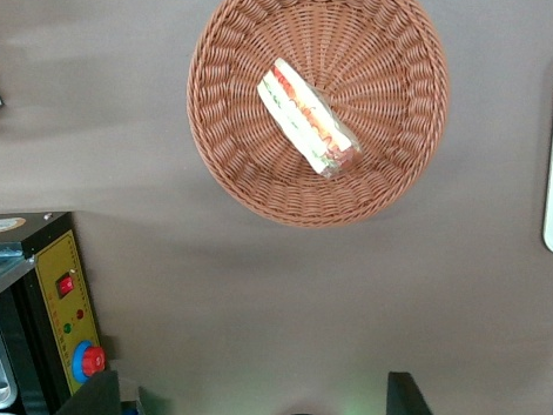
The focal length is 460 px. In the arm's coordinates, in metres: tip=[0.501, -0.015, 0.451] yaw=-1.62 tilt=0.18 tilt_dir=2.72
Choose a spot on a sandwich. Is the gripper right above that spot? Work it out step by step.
Sandwich: at (310, 119)
Spot straight below the gripper: (301, 161)
Offset right in the picture ≈ 0.013 m
Offset up in the picture ≈ 0.060 m
Picture right, in the arm's axes = (cos(yaw), sin(yaw)) = (cos(-1.62), sin(-1.62)) = (-0.049, -0.999)
Picture up, in the arm's axes = (-sin(yaw), cos(yaw)) = (0.999, -0.049)
Move = offset right × picture right + offset up × picture up = 0.013 × (-0.049, -0.999) + 0.060 × (0.999, -0.049) = (0.059, -0.016) m
Goal = tip + move = (0.501, -0.015) + (0.059, -0.016) = (0.560, -0.031) m
Distance to move = √(0.059² + (-0.016)²) = 0.061 m
Lined up (within 0.02 m)? 0.061 ≥ 0.02, so no
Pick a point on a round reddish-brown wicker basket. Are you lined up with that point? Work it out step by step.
Round reddish-brown wicker basket: at (242, 167)
Spot straight below the gripper: (301, 161)
Offset right in the picture ≈ -0.074 m
Offset up in the picture ≈ -0.006 m
Picture right, in the arm's axes = (cos(yaw), sin(yaw)) = (cos(-1.62), sin(-1.62)) = (-0.049, -0.999)
Picture up, in the arm's axes = (-sin(yaw), cos(yaw)) = (0.999, -0.049)
Move = offset right × picture right + offset up × picture up = -0.074 × (-0.049, -0.999) + (-0.006) × (0.999, -0.049) = (-0.002, 0.074) m
Goal = tip + move = (0.501, -0.015) + (-0.002, 0.074) = (0.499, 0.059) m
Distance to move = √((-0.002)² + 0.074²) = 0.074 m
Lined up (within 0.02 m)? 0.074 ≥ 0.02, so no
